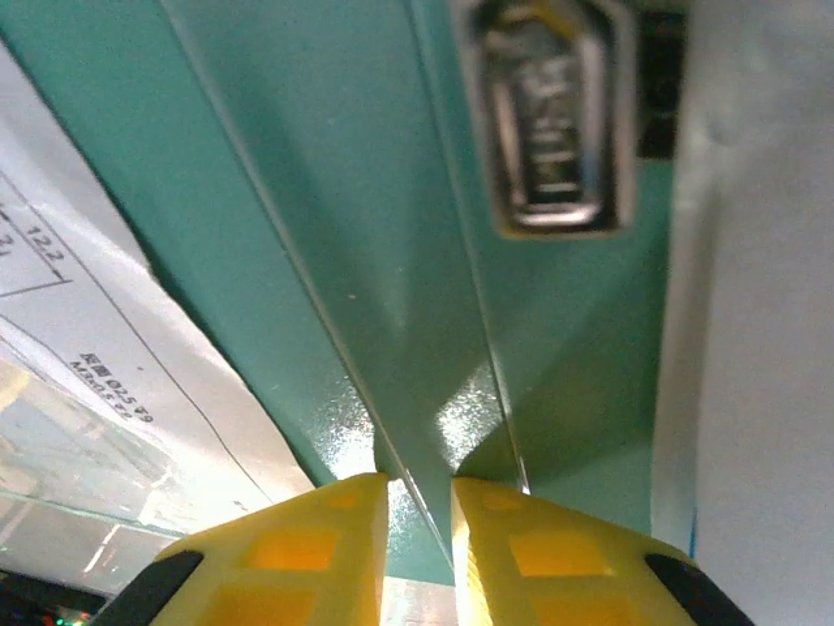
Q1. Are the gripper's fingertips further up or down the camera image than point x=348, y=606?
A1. up

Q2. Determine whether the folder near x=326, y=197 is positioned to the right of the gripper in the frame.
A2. no

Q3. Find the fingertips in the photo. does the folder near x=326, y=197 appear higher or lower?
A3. higher

